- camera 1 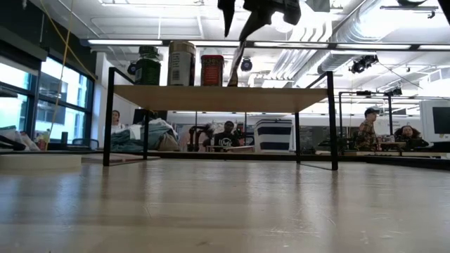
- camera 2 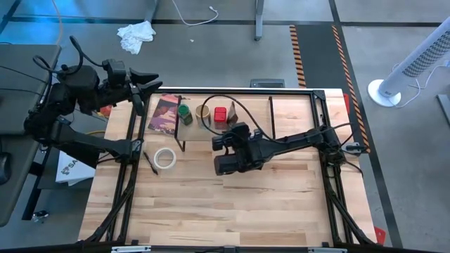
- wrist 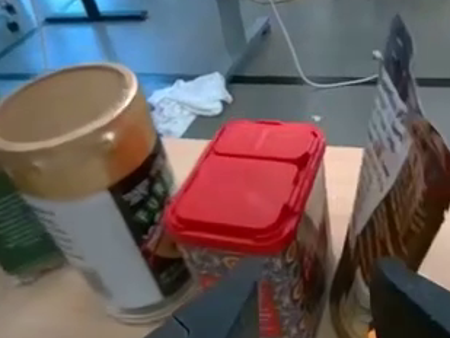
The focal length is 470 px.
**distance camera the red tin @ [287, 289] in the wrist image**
approximately 167 mm

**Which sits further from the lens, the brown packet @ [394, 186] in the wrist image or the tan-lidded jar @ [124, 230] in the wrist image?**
the tan-lidded jar

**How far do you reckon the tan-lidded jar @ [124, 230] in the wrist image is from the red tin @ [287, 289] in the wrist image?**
approximately 69 mm

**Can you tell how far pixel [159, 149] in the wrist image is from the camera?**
approximately 196 mm

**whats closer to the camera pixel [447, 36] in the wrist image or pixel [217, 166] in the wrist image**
pixel [217, 166] in the wrist image

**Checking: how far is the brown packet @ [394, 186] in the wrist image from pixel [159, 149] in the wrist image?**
approximately 95 mm

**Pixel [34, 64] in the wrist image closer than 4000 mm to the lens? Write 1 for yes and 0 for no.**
1

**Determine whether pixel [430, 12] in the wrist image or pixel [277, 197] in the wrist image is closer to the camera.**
pixel [277, 197] in the wrist image

